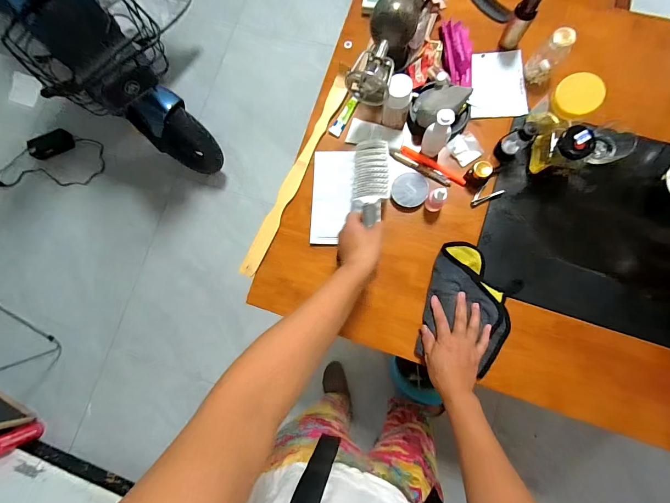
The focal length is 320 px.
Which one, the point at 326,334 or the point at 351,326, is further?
the point at 351,326

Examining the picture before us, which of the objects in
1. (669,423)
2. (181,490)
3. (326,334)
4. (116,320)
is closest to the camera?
(181,490)

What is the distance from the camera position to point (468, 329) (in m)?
0.548

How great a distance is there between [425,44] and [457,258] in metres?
0.426

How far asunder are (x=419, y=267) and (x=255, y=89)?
1224mm

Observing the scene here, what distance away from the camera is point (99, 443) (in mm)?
1269

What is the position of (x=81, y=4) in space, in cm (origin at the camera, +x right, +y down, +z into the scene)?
(-71.2, -69.2, 88.9)

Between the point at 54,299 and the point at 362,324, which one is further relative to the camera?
the point at 54,299

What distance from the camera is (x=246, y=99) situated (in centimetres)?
140.5

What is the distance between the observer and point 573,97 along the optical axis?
50.9cm

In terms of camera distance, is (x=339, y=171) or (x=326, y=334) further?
(x=339, y=171)

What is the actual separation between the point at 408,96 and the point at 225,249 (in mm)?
1130

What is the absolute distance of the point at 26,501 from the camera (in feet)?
3.639

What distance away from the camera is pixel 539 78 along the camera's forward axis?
2.048 ft

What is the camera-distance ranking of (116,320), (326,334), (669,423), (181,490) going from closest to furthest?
(181,490) → (326,334) → (669,423) → (116,320)

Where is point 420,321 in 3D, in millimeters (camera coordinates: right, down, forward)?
(157, 129, 584)

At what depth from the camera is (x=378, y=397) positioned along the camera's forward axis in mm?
1251

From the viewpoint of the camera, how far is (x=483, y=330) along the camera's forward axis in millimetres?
559

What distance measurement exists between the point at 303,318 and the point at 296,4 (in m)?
1.718

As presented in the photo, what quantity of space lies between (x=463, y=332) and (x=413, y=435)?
0.366 meters

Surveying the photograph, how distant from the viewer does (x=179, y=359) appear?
1.379 m

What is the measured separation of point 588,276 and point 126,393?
163.8cm

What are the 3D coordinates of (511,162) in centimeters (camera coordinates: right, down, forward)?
(33.8, -17.1, 60.8)
